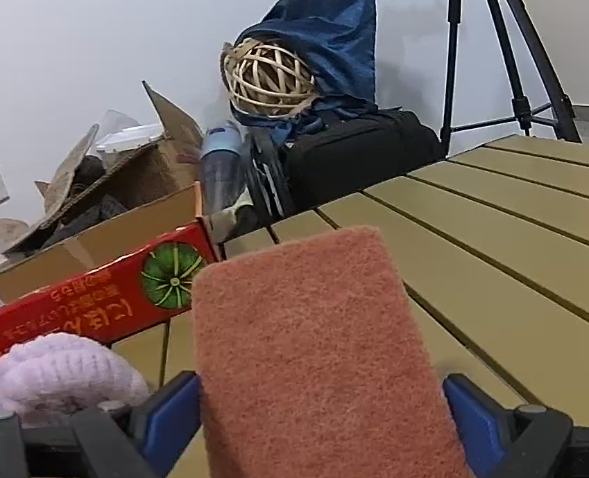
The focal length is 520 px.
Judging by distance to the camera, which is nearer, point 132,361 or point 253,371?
point 253,371

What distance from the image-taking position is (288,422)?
12.3 centimetres

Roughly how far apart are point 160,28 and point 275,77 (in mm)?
330

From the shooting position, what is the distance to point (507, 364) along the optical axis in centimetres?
22.6

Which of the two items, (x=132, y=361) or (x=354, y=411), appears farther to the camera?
(x=132, y=361)

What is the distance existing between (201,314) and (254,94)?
916 mm

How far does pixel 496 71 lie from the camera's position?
48.43 inches

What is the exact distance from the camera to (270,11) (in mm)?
1010

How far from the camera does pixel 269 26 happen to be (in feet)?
3.228

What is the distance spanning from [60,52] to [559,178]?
3.548 feet

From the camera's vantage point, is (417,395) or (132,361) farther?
(132,361)

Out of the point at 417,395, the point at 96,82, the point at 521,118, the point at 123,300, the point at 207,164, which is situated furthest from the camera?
the point at 96,82

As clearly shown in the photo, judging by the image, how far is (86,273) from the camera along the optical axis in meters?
0.418

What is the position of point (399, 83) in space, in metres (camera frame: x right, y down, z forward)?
(0.256, -0.389, 1.223)

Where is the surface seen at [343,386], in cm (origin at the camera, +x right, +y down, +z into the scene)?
(1.2, 3.7, 12.6)

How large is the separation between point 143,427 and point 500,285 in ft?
0.842

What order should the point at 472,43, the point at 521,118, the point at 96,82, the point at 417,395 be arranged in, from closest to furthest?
the point at 417,395, the point at 521,118, the point at 96,82, the point at 472,43

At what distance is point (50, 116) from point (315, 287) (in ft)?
3.769

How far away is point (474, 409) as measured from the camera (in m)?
0.105

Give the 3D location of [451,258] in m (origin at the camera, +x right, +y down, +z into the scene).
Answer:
(0.113, 0.013, 0.360)

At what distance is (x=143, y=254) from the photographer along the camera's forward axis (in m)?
0.421

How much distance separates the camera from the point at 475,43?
3.975 feet

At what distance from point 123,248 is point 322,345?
0.559 meters
